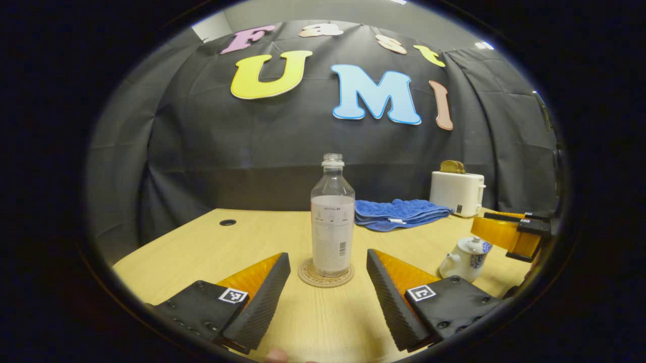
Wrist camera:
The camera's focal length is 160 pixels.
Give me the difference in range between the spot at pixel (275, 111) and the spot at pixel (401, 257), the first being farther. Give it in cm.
about 25.5 cm

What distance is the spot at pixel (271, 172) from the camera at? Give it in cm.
about 54.9 cm

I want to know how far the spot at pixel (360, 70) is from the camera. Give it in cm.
about 50.0 cm

